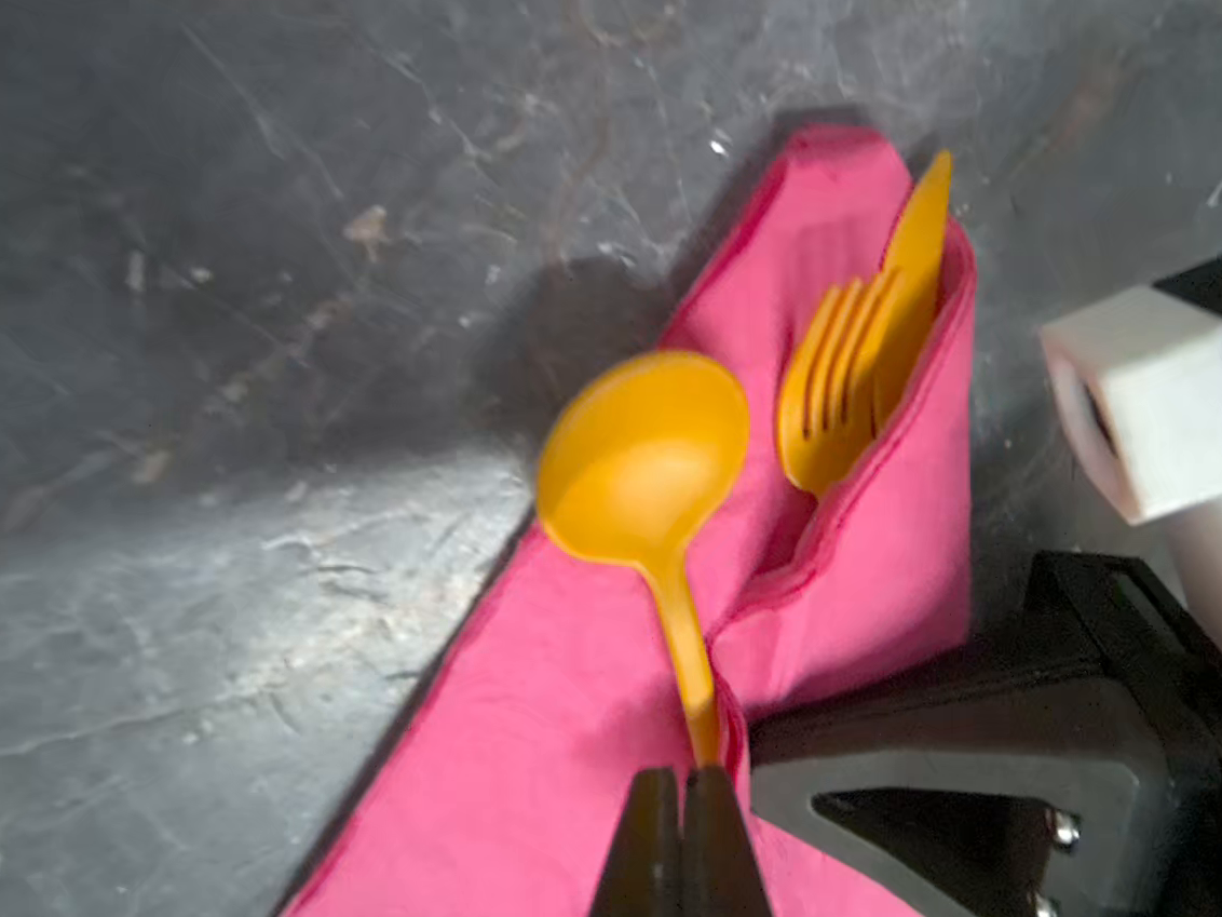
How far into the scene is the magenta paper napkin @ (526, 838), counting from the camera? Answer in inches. That's 6.0 inches.
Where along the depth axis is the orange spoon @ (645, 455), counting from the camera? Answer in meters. Maybe 0.121 meters.
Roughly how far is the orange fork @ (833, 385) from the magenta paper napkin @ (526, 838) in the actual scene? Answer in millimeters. About 109 millimeters apart.
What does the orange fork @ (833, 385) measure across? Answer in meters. The orange fork @ (833, 385): about 0.018 meters.
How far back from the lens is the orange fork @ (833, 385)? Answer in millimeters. Somewhere near 144 millimeters.
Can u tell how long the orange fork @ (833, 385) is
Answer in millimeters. Somewhere around 41 millimeters.
